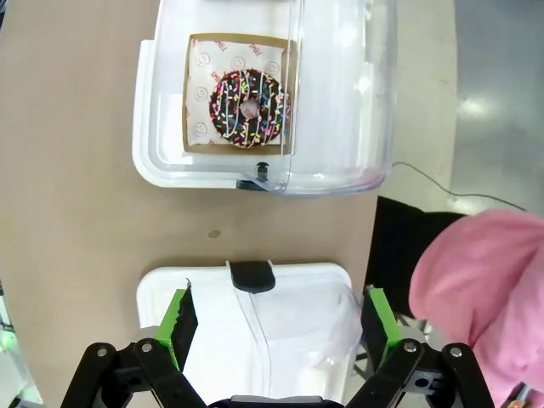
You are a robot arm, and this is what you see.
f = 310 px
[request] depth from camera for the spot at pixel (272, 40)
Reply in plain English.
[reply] From the viewpoint of this photo, the spot at pixel (272, 40) is 335mm away.
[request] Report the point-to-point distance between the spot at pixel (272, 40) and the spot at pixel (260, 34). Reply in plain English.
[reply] The distance separating the spot at pixel (272, 40) and the spot at pixel (260, 34) is roughly 30mm.
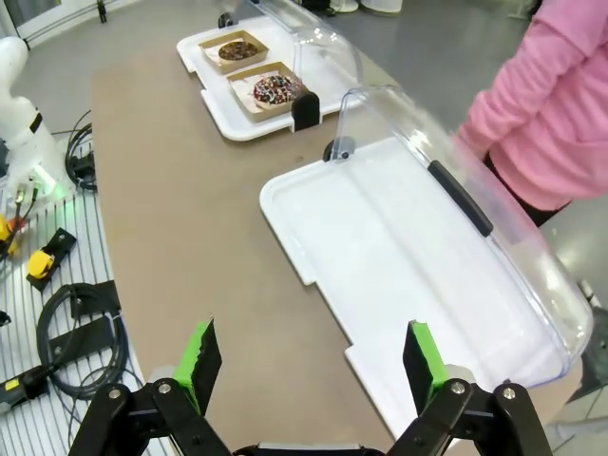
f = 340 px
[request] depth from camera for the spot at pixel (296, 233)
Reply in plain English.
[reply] From the viewpoint of this photo, the spot at pixel (296, 233) is 504mm away.
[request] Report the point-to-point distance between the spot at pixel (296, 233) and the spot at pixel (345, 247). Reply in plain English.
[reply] The distance separating the spot at pixel (296, 233) and the spot at pixel (345, 247) is roughly 74mm.
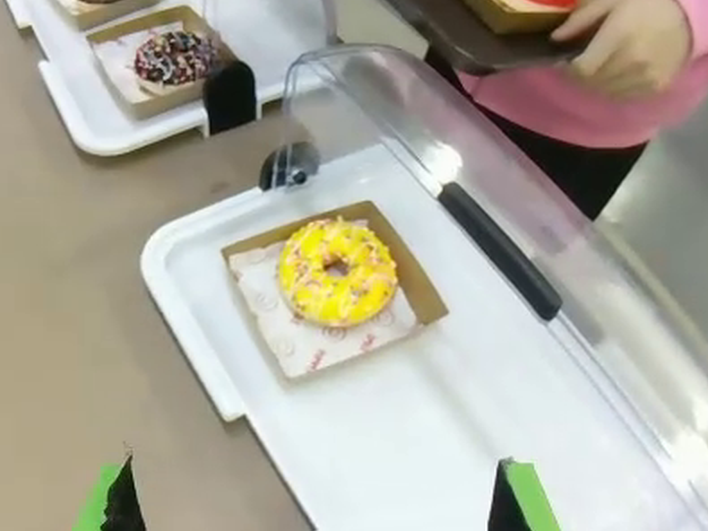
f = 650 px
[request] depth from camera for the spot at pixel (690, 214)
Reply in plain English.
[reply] From the viewpoint of this photo, the spot at pixel (690, 214) is 2027mm away.
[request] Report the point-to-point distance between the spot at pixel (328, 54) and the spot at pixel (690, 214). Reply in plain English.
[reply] The distance separating the spot at pixel (328, 54) and the spot at pixel (690, 214) is roughly 1974mm.
